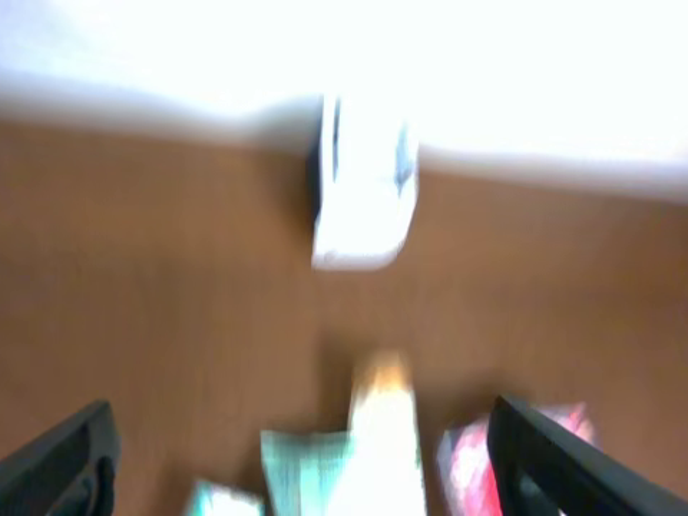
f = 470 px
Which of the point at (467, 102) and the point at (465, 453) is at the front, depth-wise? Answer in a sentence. For the point at (467, 102) versus the point at (465, 453), closer to the camera is the point at (465, 453).
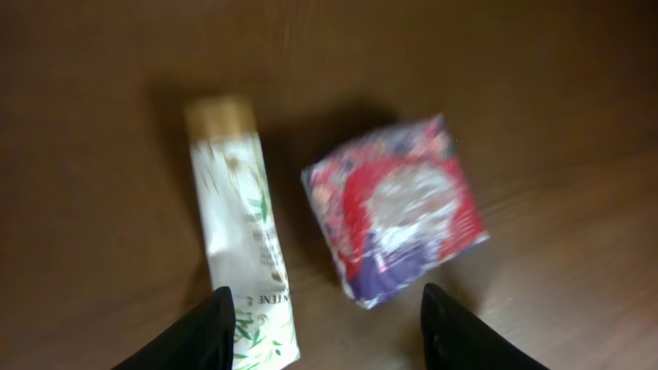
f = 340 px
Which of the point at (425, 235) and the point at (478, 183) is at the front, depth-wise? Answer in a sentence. For the point at (425, 235) versus the point at (478, 183), closer to the camera is the point at (425, 235).
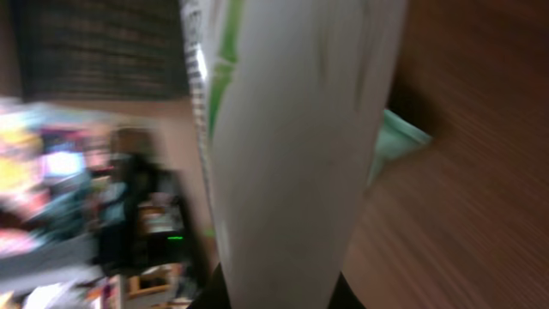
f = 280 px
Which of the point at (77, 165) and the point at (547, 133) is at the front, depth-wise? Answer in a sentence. For the point at (77, 165) versus the point at (547, 133), closer to the camera is the point at (547, 133).
